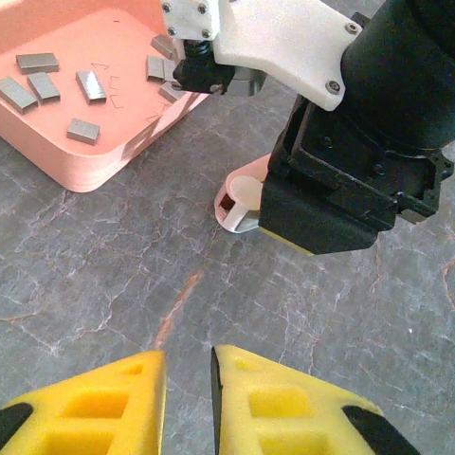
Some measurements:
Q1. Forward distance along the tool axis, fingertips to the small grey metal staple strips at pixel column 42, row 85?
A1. ~18.9 centimetres

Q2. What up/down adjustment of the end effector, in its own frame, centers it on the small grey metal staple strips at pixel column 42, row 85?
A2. 5.0 centimetres up

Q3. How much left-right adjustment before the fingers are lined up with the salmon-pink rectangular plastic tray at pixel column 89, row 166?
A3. 5.2 centimetres left

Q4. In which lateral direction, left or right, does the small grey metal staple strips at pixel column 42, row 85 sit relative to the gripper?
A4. Left

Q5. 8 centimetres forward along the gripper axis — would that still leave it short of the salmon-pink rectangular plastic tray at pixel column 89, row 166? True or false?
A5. True

